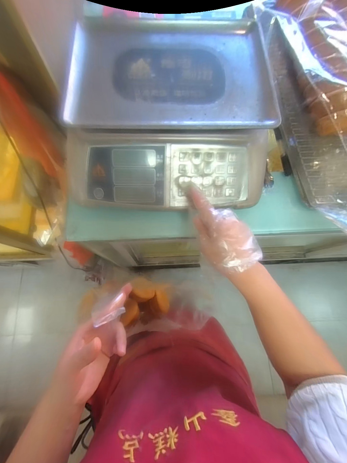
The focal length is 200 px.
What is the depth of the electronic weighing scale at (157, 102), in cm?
35.3
